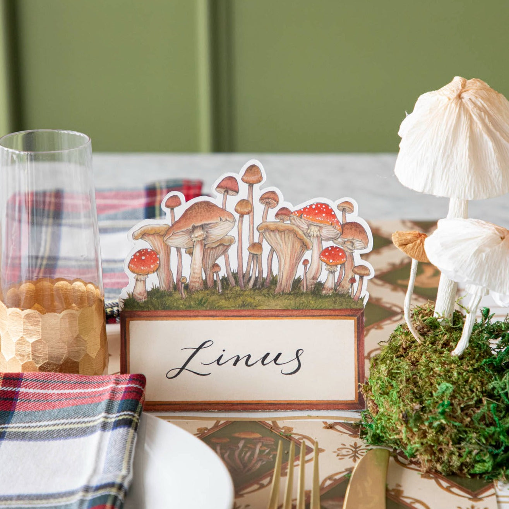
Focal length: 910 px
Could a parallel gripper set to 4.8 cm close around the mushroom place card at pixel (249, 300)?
No.
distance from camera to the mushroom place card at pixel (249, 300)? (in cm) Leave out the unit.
42.2
